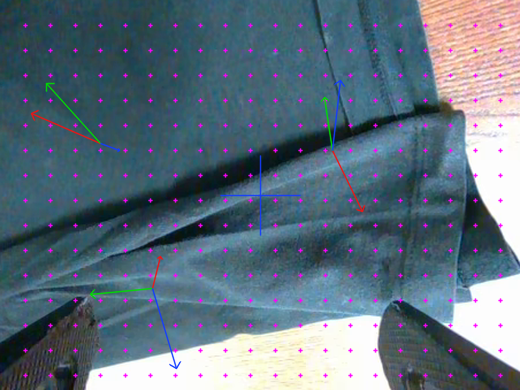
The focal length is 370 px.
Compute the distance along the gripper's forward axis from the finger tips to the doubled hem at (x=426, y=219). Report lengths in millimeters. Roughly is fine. ~107mm
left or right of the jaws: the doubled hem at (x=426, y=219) right
